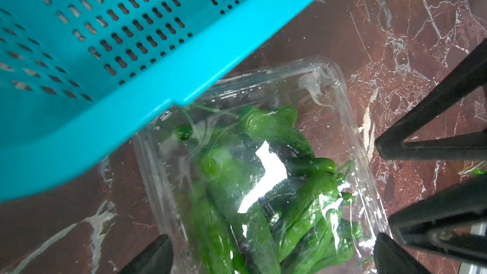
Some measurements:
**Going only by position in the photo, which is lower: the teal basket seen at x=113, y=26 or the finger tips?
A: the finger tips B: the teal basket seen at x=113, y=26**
A: the finger tips

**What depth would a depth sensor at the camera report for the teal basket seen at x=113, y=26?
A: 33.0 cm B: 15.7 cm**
B: 15.7 cm

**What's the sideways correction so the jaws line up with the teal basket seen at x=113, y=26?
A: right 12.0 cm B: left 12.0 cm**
B: left 12.0 cm

